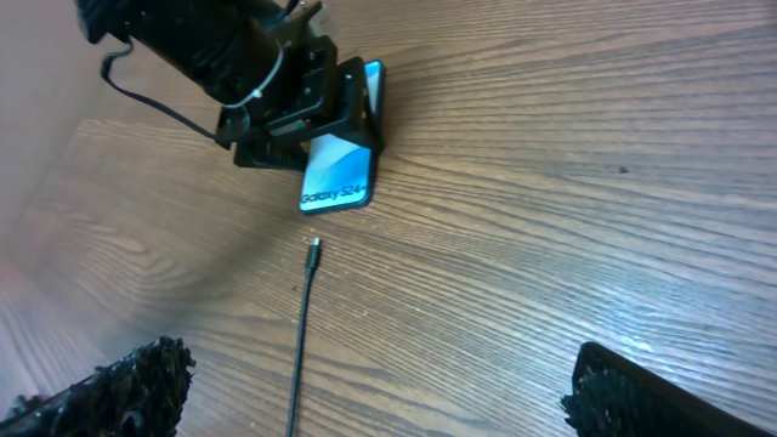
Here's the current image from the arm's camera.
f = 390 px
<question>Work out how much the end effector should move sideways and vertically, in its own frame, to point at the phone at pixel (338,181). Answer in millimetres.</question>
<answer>left by 43; down by 46</answer>
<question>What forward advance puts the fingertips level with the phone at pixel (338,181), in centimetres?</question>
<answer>25.9</answer>
